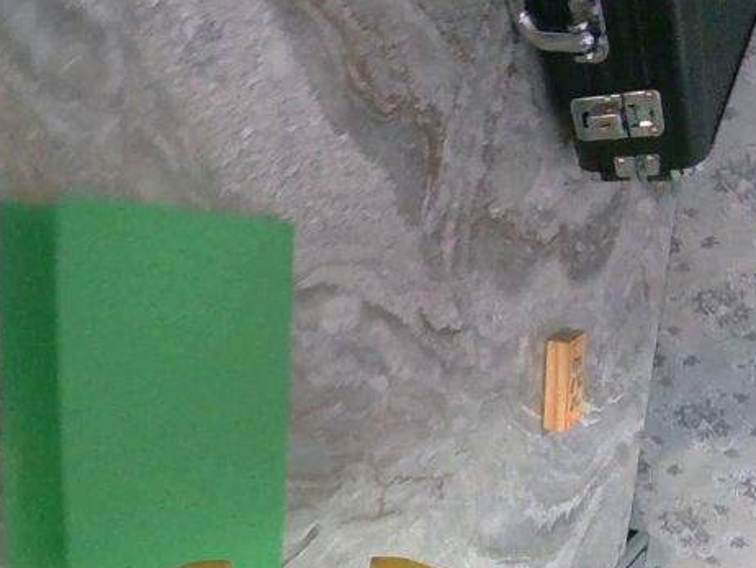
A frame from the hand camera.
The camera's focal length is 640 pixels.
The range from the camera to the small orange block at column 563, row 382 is 39.5 cm.
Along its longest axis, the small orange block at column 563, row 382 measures 6.3 cm.
